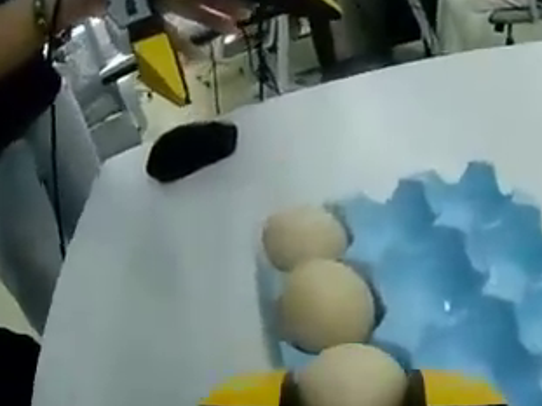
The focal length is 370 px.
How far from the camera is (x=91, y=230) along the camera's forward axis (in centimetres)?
33.4

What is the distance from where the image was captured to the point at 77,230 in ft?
1.126

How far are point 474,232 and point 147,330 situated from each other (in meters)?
0.202

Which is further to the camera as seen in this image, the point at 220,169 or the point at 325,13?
the point at 220,169

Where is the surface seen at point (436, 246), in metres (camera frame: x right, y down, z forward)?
(0.081, 0.022, 0.167)

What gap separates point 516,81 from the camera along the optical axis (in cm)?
33.0

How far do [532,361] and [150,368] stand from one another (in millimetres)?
196

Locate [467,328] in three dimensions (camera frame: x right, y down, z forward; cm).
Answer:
(8.0, 5.4, 13.1)

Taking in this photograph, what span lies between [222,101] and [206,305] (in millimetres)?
2353

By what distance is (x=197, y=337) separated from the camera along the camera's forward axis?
204 millimetres

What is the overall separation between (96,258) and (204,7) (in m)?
0.227

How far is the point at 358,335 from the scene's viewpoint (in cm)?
13.4

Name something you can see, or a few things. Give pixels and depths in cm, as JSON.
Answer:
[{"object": "egg", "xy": [351, 396], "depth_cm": 9.6}]

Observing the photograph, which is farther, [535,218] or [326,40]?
[326,40]

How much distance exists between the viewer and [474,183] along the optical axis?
0.649ft

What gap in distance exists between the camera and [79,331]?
0.766 feet

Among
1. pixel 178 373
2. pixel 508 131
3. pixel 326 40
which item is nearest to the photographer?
pixel 178 373

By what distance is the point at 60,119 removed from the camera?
2.113ft
